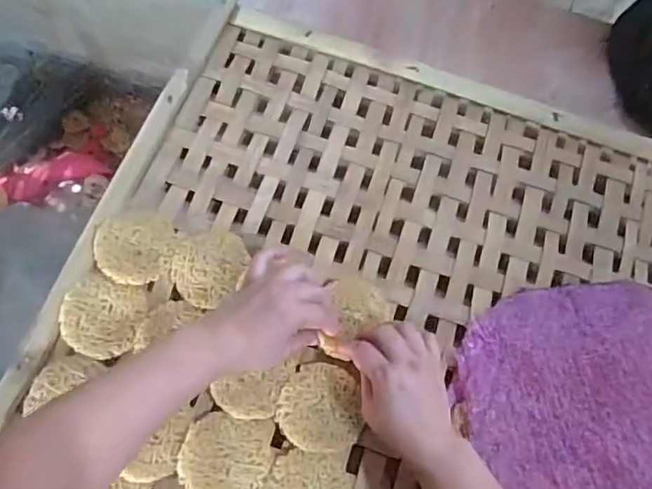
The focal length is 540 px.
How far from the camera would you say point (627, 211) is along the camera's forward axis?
1.974 feet

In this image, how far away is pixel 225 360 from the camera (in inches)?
16.75

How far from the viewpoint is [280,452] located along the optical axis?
49.0 centimetres

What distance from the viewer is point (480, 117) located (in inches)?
24.68

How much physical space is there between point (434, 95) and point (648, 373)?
1.209ft

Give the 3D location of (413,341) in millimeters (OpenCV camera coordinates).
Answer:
(76, 85, 472)

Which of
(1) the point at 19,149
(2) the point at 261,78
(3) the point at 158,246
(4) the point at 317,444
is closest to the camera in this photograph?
(4) the point at 317,444

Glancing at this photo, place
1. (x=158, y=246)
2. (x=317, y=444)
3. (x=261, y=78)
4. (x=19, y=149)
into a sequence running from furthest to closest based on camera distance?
(x=19, y=149) → (x=261, y=78) → (x=158, y=246) → (x=317, y=444)

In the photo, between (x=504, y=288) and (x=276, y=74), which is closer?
(x=504, y=288)

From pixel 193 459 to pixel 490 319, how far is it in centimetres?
31.0

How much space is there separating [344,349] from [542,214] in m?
0.270

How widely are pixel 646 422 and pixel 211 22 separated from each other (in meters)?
0.627

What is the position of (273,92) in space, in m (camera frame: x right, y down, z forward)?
(-0.061, -0.175, 0.620)

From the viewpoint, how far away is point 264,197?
0.573 m

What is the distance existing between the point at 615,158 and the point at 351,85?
0.315 m

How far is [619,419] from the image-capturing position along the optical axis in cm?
50.8

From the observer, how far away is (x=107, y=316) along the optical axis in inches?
20.20

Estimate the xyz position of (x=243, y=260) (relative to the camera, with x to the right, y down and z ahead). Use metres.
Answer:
(-0.081, 0.016, 0.535)

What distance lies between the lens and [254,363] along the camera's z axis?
0.437m

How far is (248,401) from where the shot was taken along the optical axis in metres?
0.498

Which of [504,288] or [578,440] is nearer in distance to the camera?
[578,440]

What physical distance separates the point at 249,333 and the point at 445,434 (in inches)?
6.89

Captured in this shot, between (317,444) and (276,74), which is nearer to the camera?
(317,444)
